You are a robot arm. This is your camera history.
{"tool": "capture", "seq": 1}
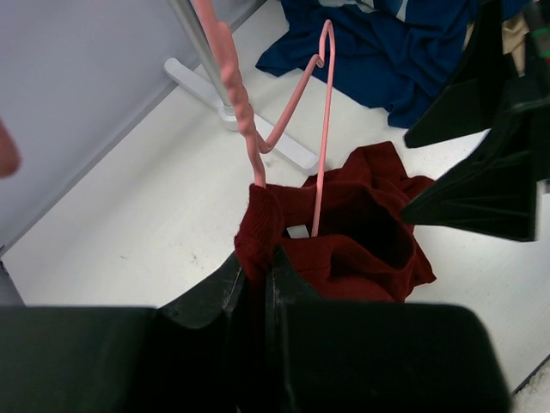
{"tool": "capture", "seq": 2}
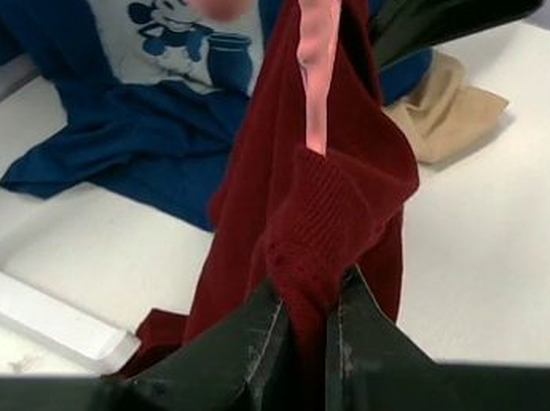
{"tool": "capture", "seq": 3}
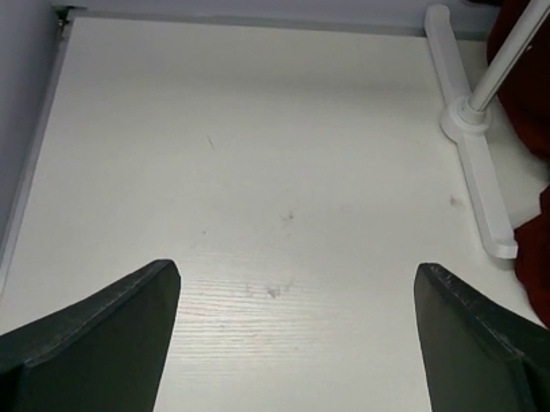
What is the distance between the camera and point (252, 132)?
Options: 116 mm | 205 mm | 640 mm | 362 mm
640 mm
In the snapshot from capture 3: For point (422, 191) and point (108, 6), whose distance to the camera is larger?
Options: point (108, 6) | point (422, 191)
point (108, 6)
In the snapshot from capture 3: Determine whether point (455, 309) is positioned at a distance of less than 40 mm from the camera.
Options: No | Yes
No
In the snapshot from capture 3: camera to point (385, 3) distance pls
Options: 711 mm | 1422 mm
711 mm
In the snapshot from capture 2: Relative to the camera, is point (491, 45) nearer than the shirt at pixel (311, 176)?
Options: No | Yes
No
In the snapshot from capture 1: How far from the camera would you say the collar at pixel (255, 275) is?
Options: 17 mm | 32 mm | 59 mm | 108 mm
108 mm
